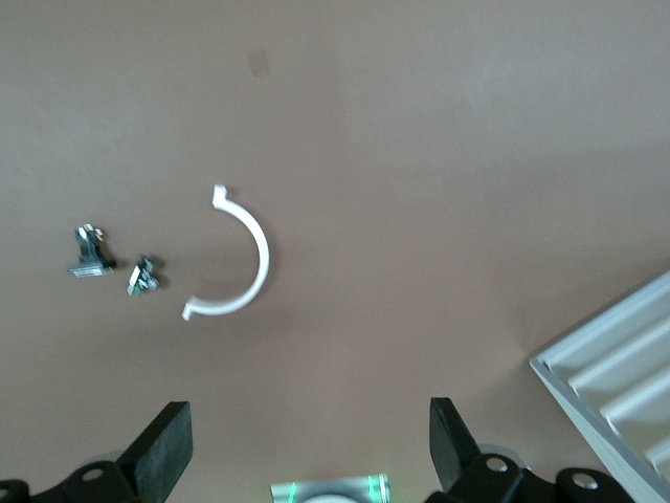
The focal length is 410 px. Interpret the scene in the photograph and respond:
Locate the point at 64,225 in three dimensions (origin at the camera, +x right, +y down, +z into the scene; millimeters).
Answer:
(-384, -42, 564)

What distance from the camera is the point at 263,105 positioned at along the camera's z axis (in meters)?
0.524

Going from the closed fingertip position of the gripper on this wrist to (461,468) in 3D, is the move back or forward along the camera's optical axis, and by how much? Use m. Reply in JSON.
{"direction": "back", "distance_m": 0.052}

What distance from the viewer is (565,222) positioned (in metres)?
0.554

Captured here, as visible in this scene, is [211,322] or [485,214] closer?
[485,214]

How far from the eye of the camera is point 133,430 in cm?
63.9

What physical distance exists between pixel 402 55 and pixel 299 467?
628mm

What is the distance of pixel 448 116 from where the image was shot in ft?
1.722

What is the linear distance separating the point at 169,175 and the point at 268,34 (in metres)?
0.224

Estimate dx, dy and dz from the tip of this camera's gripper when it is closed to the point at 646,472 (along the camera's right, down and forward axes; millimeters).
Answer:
(302, 142, 218)

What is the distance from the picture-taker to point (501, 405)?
619mm

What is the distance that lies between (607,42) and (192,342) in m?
0.687

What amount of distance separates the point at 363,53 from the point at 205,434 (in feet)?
1.977

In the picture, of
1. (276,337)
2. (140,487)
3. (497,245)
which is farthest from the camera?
(276,337)

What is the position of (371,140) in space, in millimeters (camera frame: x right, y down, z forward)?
(43, -151, 533)

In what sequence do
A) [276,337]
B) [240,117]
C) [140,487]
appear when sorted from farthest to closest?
[276,337] > [240,117] > [140,487]

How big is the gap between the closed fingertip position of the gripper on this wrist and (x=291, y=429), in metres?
0.519

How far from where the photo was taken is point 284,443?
64.1 centimetres

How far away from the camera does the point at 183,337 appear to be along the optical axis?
601 millimetres

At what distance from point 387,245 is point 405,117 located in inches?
6.72

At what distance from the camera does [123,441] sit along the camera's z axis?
2.111ft

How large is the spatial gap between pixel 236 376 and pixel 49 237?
13.04 inches

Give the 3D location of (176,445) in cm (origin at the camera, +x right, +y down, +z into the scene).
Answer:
(-5.5, 6.4, 13.7)

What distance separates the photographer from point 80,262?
1.847 ft

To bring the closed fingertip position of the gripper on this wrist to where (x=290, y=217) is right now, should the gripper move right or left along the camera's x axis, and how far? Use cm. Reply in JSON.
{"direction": "left", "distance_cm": 5.5}

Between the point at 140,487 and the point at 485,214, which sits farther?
the point at 485,214
